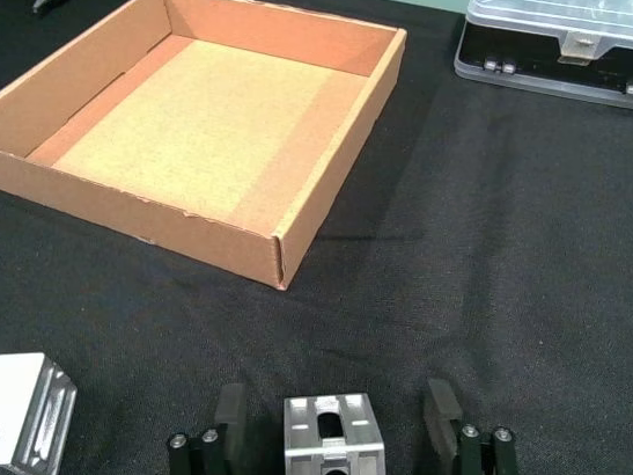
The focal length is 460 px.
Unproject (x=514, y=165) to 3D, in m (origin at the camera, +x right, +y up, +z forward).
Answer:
(0.123, 0.045, 0.287)

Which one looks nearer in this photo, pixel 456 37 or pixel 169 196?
pixel 169 196

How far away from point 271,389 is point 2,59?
1.155ft

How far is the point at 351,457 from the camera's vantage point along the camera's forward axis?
0.154 meters

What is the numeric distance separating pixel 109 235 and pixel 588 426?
0.803 ft

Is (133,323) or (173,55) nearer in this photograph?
(133,323)

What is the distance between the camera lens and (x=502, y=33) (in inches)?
12.36

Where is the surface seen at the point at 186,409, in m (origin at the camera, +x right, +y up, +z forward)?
(-0.055, -0.072, 0.189)

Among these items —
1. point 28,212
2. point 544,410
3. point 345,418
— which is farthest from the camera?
point 28,212

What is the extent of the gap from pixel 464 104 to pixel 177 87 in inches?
8.17

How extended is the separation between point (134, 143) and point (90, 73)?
0.230 feet

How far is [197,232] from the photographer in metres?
0.214

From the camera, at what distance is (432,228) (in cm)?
25.4

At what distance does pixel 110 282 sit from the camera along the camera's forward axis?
0.227 m

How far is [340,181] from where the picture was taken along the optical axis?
0.866ft

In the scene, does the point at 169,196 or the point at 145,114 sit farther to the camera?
the point at 145,114

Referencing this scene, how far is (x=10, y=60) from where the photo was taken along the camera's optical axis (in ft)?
1.164

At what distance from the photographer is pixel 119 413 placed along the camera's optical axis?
18.7cm

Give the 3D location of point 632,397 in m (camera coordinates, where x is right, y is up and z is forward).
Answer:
(0.135, -0.069, 0.198)

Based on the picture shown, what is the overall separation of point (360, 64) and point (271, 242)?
201mm

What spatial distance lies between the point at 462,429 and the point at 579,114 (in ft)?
0.886

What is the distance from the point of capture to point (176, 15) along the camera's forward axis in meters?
0.365

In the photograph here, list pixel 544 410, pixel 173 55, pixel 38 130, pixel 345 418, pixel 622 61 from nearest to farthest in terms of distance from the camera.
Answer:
pixel 345 418 < pixel 544 410 < pixel 38 130 < pixel 622 61 < pixel 173 55
